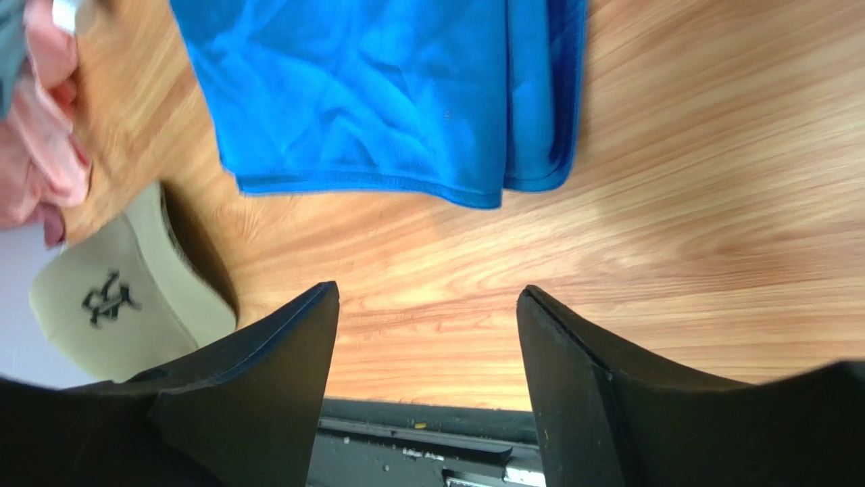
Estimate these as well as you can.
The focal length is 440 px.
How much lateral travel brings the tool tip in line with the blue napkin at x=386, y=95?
Left 1.9 centimeters

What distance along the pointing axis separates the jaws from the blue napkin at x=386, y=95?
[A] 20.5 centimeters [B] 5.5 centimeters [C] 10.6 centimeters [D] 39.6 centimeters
[C]

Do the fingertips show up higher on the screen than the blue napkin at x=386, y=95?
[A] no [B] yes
[A]

